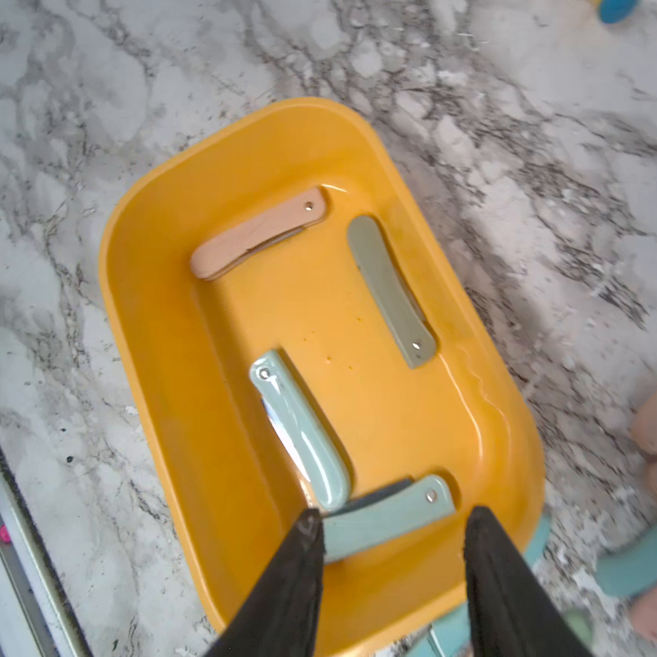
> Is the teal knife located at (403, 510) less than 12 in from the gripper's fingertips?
Yes
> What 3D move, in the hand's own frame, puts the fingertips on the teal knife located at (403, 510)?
Right by 0.4 in / down by 4.0 in / forward by 3.3 in
